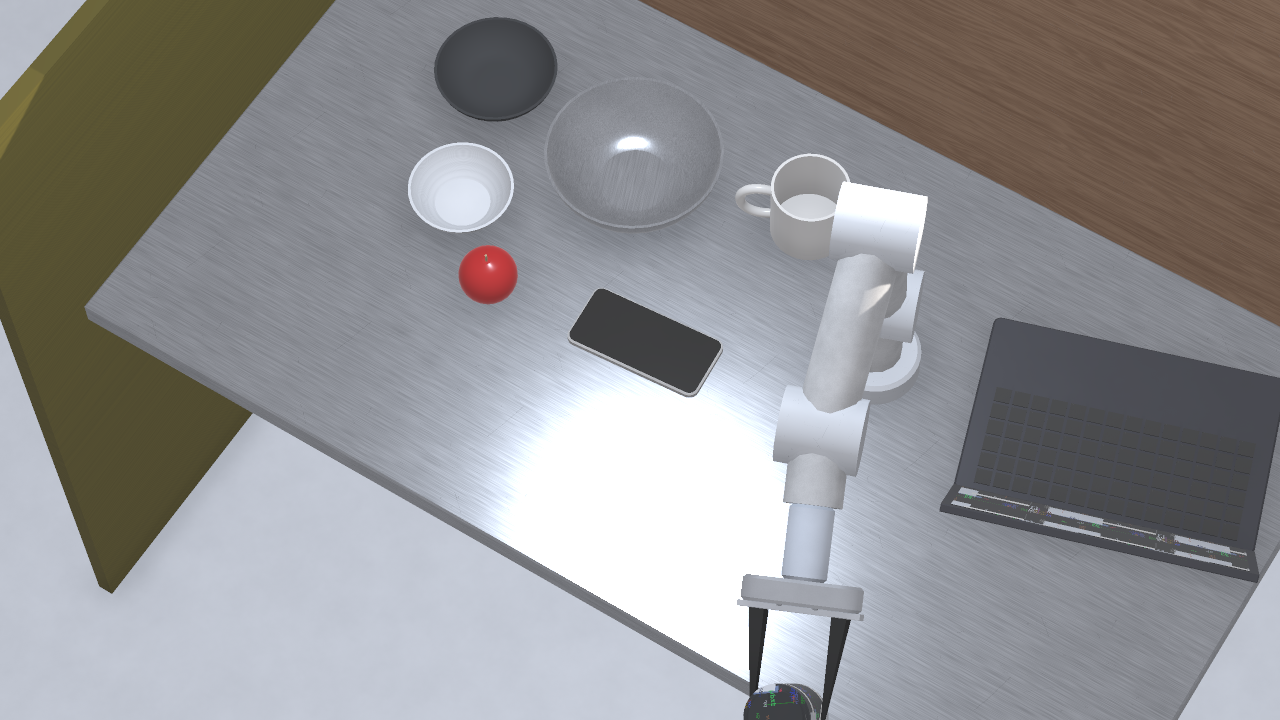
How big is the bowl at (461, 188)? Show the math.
Real span ≈ 10.9 cm
Endpoints: (408, 188), (513, 188)
Span in the image = 513 - 408 = 105 px
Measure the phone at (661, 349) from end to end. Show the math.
Real span ≈ 14.9 cm
Endpoints: (580, 312), (710, 372)
Span in the image = sqrt((710 - 580)^2 + (372 - 312)^2) = 143 px
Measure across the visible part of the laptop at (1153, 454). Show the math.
Real span ≈ 29.9 cm
Endpoints: (971, 413), (1267, 480)
Span in the image = sqrt((1267 - 971)^2 + (480 - 413)^2) = 303 px
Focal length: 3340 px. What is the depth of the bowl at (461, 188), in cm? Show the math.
Distance from the camera = focal length * real span / span in the image = 3340 * 10.9 / 105 = 346.7 cm
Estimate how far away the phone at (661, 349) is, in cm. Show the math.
Distance from the camera = focal length * real span / span in the image = 3340 * 14.9 / 143 = 348.0 cm
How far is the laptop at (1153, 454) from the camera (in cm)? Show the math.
Distance from the camera = focal length * real span / span in the image = 3340 * 29.9 / 303 = 329.6 cm
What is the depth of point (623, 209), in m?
3.487
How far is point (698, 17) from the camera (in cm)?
424.3
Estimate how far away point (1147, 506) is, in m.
3.297
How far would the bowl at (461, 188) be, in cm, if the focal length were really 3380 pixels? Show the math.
Distance from the camera = focal length * real span / span in the image = 3380 * 10.9 / 105 = 350.9 cm
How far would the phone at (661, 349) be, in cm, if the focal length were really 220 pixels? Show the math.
Distance from the camera = focal length * real span / span in the image = 220 * 14.9 / 143 = 22.9 cm
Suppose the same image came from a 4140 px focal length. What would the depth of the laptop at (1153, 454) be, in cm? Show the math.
Distance from the camera = focal length * real span / span in the image = 4140 * 29.9 / 303 = 408.5 cm
